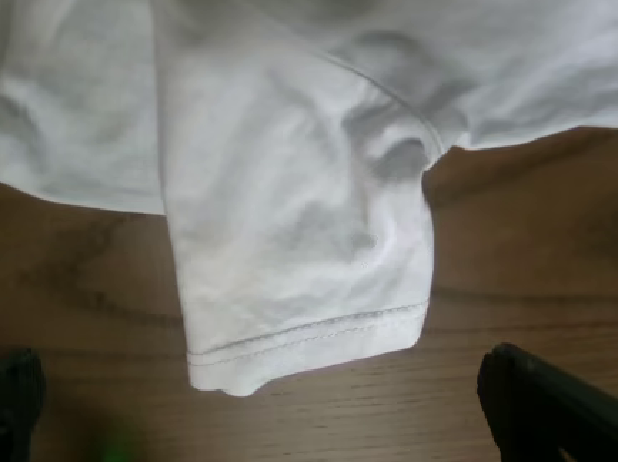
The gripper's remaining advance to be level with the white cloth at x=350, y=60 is 7.8cm.
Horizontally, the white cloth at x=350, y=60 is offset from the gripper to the right.
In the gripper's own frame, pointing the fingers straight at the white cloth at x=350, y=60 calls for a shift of 2.8cm right and 5.0cm up.
